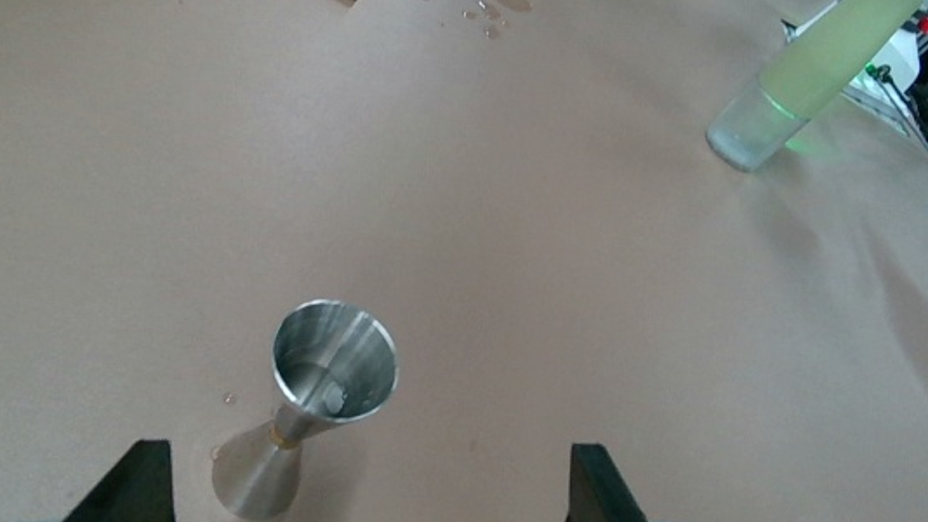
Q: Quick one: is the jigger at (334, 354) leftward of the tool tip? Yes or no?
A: Yes.
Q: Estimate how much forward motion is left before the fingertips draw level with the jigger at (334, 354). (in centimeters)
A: 9.9
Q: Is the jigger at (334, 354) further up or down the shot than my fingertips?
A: Up.
